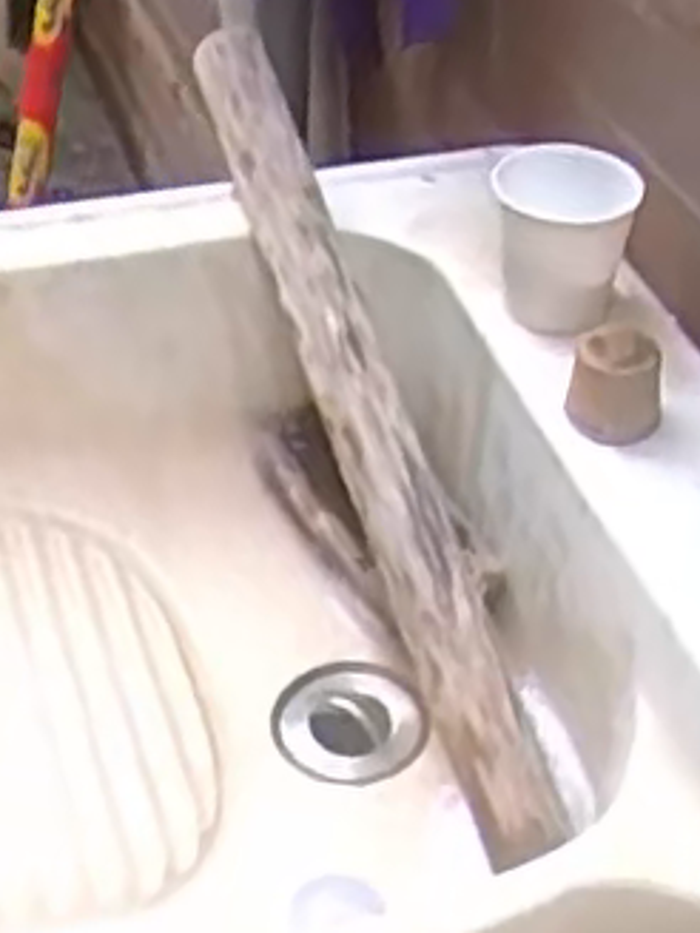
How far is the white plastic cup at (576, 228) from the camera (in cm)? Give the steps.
Opposite edges: (566, 143), (566, 337)
True size ≈ 8.1 cm
Size in pixels = 337 − 143 = 194 px
Focal length ≈ 1650 px
Depth = focal length × true size / size in pixels = 1650 × 8.1 / 194 = 68.9 cm
